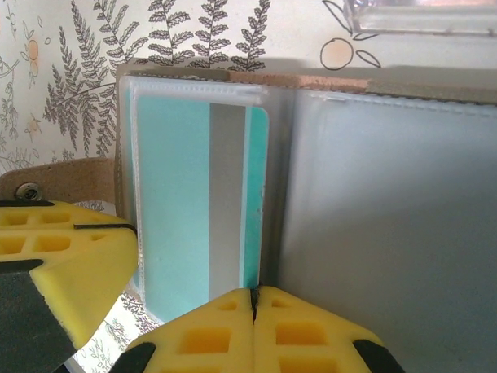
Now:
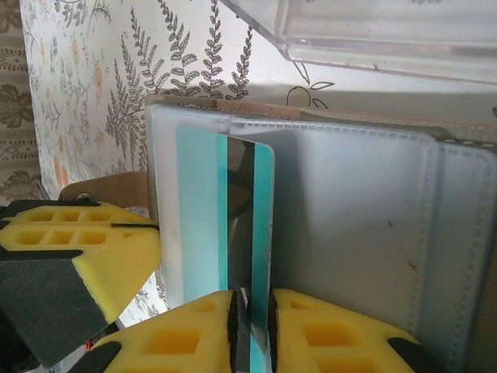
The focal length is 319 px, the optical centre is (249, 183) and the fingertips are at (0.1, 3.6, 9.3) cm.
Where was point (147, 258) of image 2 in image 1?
[122, 265]
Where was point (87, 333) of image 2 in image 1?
[48, 366]
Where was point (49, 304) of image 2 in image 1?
out of view
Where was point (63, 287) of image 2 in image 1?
[17, 309]
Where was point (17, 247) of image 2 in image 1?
out of view
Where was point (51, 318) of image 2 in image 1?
out of view
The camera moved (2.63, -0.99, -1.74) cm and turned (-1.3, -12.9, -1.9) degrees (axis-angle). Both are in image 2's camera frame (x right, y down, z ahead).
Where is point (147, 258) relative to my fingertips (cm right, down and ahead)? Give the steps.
Match in image 1: (122, 265)
Lens distortion: small
Corrected for the turn = (122, 265) rotated by (1.3, 12.9, 1.9) degrees = (198, 250)
Disparity in x = 198 − 147 = 51 px
Pixels from centre = 198 − 249 = -51 px
Depth = (focal length × move right − pixels from centre × move ahead) / disparity = (319 × 2.63 − (-51) × (-1.74)) / 51 = (838.97 − 88.74) / 51 = 750.23 / 51 = 14.7 cm
Right of the camera = (x − centre x) × depth / focal length = (147 − 249) × 14.7 / 319 = -4.7 cm
Down from the camera = (y − centre y) × depth / focal length = (258 − 183) × 14.7 / 319 = 3.5 cm
Offset = (right, down, depth) − fingertips = (-4.7, 3.5, 14.7) − (0.1, 3.6, 9.3) = (-4.8, -0.1, 5.4) cm
If I closed now, would that point be between the fingertips? no
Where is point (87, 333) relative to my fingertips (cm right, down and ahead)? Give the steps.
Match in image 1: (48, 366)
Lens distortion: small
Corrected for the turn = (48, 366) rotated by (1.3, 12.9, 1.9) degrees = (134, 333)
Disparity in x = 134 − 87 = 47 px
Pixels from centre = 134 − 249 = -115 px
Depth = (focal length × move right − pixels from centre × move ahead) / disparity = (319 × 2.63 − (-115) × (-1.74)) / 47 = (838.97 − 200.1) / 47 = 638.87 / 47 = 13.6 cm
Right of the camera = (x − centre x) × depth / focal length = (87 − 249) × 13.6 / 319 = -6.9 cm
Down from the camera = (y − centre y) × depth / focal length = (333 − 183) × 13.6 / 319 = 6.4 cm
Offset = (right, down, depth) − fingertips = (-6.9, 6.4, 13.6) − (0.1, 3.6, 9.3) = (-7.0, 2.8, 4.3) cm
If I closed now, would that point be between the fingertips? no
